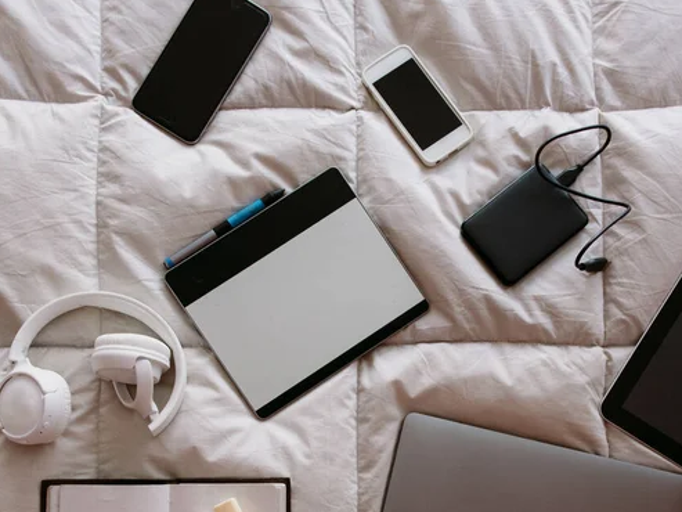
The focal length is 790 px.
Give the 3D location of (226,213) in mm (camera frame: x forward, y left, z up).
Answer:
(881, 128, 47)

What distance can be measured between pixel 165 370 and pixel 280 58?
373 mm

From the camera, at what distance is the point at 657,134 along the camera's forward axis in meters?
0.89

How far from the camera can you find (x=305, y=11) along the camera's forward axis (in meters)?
0.91

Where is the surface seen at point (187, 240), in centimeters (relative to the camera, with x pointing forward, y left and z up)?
(87, 17, 2)

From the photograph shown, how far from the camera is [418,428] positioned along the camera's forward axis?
846mm

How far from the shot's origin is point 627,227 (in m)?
0.89

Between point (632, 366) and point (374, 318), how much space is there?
288 millimetres

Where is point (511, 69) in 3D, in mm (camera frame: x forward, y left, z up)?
(910, -198, 216)

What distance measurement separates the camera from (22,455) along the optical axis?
81 centimetres

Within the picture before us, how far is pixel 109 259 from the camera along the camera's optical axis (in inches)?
33.9

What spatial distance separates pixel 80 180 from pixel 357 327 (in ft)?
1.13

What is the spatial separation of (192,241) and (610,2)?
561mm

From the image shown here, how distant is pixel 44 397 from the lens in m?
0.78

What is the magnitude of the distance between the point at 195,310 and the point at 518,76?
45 centimetres

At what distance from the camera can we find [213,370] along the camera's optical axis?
2.80 feet

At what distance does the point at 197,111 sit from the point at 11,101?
206 millimetres

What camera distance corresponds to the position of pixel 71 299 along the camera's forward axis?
830mm
